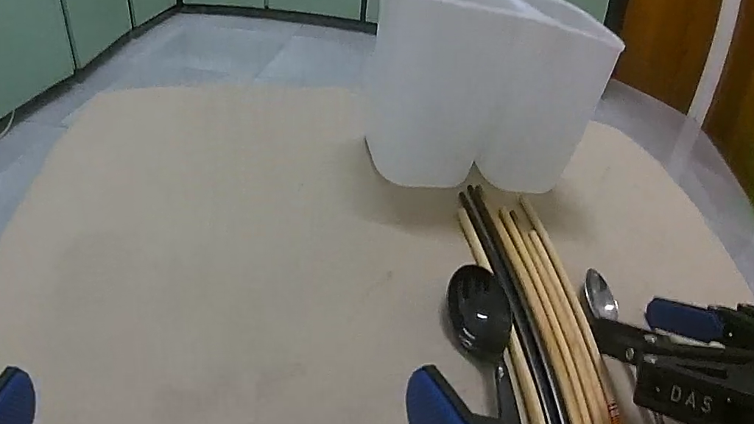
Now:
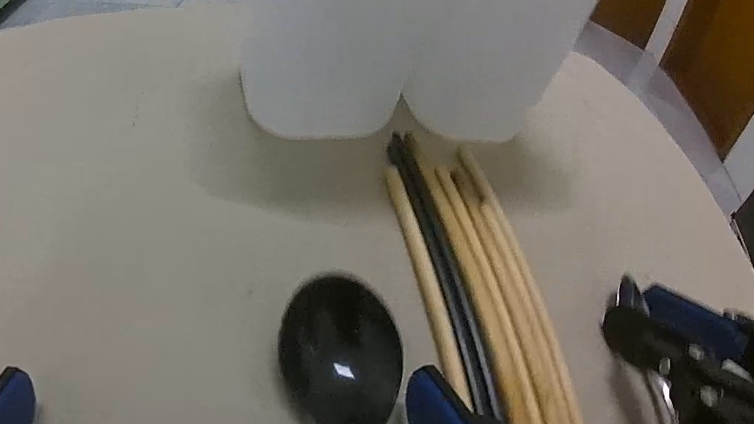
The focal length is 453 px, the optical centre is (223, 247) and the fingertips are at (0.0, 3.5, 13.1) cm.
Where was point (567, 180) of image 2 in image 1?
[589, 219]
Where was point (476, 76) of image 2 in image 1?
[526, 149]
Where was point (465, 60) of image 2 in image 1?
[519, 139]
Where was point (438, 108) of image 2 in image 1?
[497, 171]
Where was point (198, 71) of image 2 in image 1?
[330, 136]
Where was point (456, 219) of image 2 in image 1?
[515, 239]
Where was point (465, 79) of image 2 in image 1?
[519, 151]
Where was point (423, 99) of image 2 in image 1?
[488, 165]
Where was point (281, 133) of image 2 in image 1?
[402, 183]
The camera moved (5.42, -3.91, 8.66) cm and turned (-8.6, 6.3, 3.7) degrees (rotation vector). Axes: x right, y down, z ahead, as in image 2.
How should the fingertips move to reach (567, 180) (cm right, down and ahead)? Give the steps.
In image 1: (589, 219)
Lens distortion: too large to triangulate
Depth by eye ≈ 16.6 cm
Right of the camera ≈ 16.1 cm
Down from the camera ≈ -3.1 cm
From the fingertips = (right, down, depth) − fingertips = (16.1, -3.1, 16.6) − (0.0, 3.5, 13.1) = (16.1, -6.6, 3.5) cm
Would closing now pinch that exact spot? no
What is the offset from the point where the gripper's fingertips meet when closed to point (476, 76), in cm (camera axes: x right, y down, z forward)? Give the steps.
In image 1: (526, 149)
Lens distortion: too large to triangulate
Depth by eye ≈ 15.2 cm
Right of the camera ≈ 10.1 cm
Down from the camera ≈ -6.9 cm
From the fingertips = (right, down, depth) − fingertips = (10.1, -6.9, 15.2) − (0.0, 3.5, 13.1) = (10.1, -10.4, 2.1) cm
Would closing now pinch that exact spot? no
